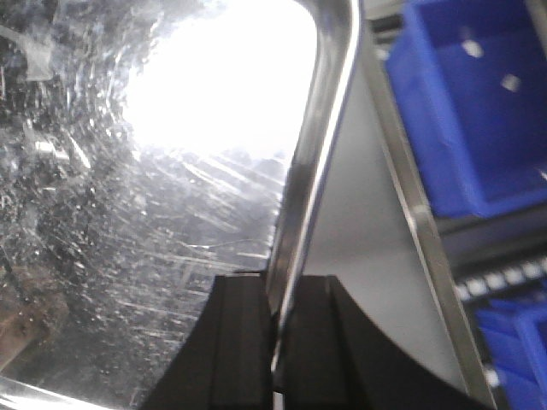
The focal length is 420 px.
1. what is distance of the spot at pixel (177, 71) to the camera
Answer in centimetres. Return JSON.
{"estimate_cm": 16.6}
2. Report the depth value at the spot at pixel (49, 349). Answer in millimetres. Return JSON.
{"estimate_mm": 164}
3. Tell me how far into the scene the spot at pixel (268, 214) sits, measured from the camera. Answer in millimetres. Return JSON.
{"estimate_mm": 155}
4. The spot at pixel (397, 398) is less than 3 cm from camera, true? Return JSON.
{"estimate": false}
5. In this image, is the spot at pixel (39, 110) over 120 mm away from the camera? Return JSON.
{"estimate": true}
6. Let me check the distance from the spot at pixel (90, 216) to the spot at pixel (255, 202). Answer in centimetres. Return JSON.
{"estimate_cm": 6.5}
